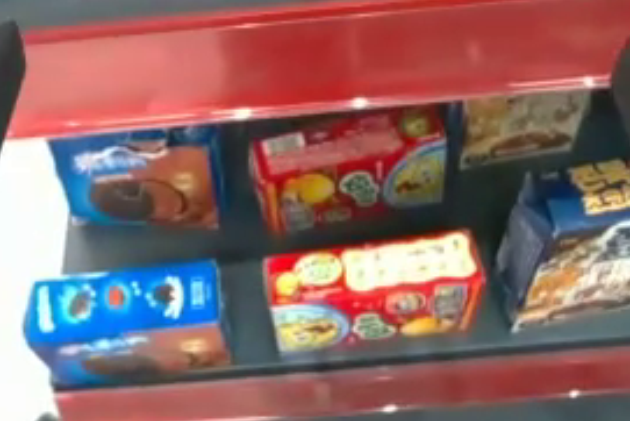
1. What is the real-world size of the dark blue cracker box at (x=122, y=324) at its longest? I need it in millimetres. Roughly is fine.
The object referred to as the dark blue cracker box at (x=122, y=324) is roughly 131 millimeters long.
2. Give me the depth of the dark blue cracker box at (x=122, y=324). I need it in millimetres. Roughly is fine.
The distance between the lens and the dark blue cracker box at (x=122, y=324) is 505 millimeters.
